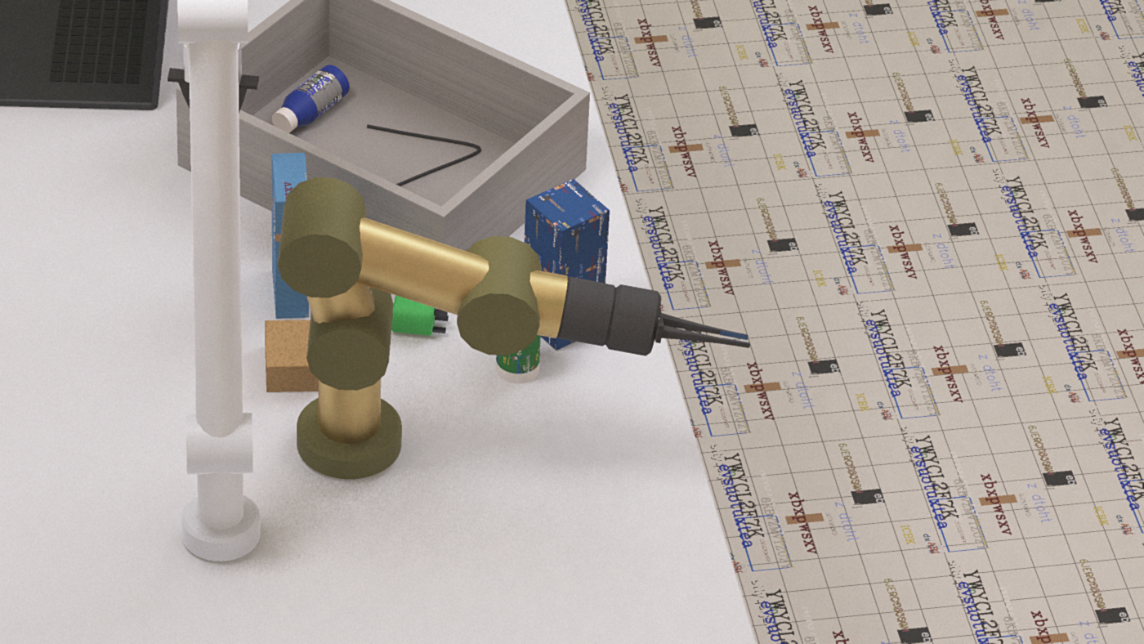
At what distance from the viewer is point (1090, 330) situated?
6413mm

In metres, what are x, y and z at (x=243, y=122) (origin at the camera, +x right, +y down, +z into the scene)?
(-0.392, -0.238, 5.296)

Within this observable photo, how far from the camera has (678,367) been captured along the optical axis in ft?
20.72

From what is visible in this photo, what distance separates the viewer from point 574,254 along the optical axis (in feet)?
16.73

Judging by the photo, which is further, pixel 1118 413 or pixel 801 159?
pixel 801 159

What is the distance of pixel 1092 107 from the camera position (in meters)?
6.82

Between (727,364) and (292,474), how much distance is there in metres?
1.43

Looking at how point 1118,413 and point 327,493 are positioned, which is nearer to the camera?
point 327,493

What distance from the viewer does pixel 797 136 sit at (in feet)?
22.08

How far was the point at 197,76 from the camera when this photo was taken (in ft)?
15.10

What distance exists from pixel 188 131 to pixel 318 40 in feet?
0.87

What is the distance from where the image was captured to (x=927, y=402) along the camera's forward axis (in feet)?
20.60

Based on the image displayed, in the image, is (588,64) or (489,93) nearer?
(489,93)

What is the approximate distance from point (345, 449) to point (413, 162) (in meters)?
0.56

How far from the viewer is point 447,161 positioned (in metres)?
5.44

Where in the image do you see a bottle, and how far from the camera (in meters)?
(311,99), 5.455 meters

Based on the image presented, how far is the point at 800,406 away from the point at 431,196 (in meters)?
1.04

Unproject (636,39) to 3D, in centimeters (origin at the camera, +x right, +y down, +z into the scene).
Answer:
(10.1, -44.0, 689.9)
